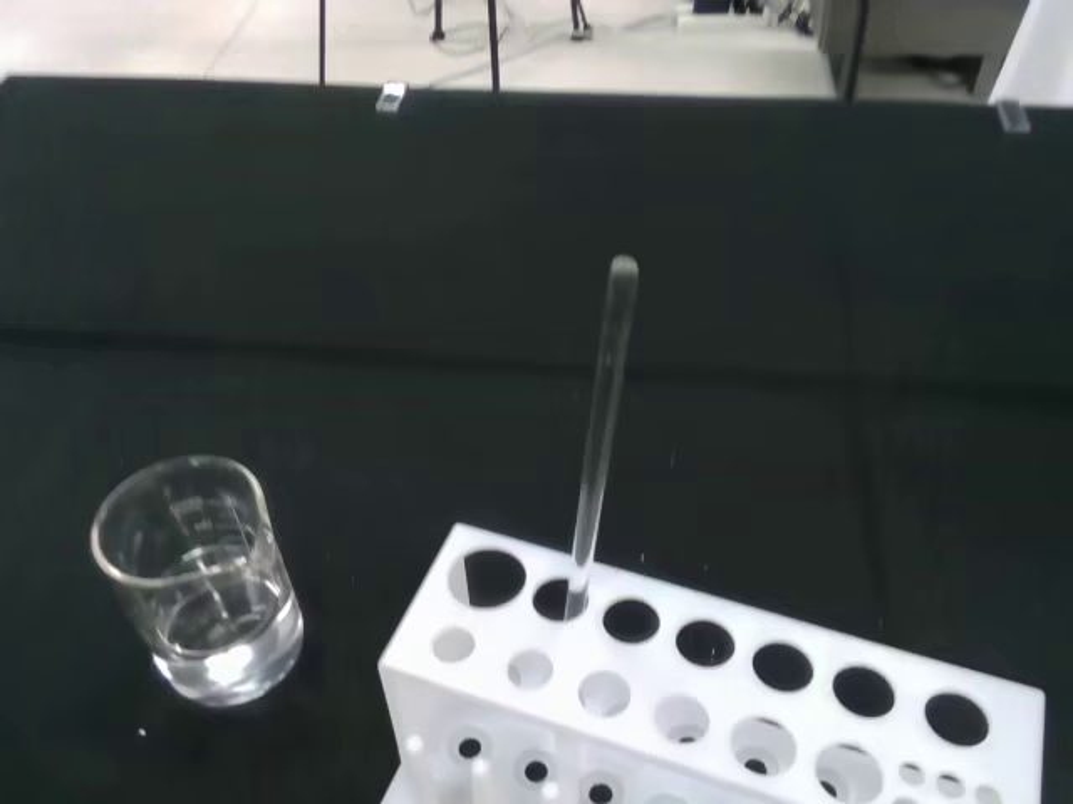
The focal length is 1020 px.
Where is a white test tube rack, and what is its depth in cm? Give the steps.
Position in the image: (704, 687)
Edge pixels: (379, 664), (948, 664)
Size in pixels = 948 - 379 = 569 px
True size ~ 20.4 cm
Depth = focal length * true size / size in pixels = 1020 * 20.4 / 569 = 36.6 cm
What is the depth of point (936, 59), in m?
2.36
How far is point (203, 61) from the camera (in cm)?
251.2
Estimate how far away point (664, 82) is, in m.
2.39
